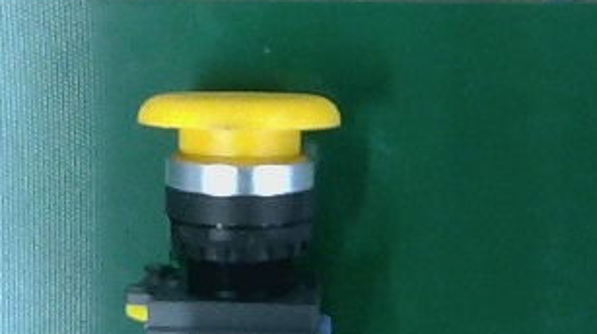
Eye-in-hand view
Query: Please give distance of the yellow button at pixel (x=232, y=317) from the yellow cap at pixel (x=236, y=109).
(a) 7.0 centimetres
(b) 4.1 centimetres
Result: (b) 4.1 centimetres
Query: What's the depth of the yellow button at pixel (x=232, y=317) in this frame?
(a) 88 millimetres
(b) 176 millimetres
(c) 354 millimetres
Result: (b) 176 millimetres
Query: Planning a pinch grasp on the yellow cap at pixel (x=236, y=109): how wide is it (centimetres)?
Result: 1.5 centimetres
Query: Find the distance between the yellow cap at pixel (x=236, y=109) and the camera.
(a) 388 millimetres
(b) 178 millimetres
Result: (b) 178 millimetres
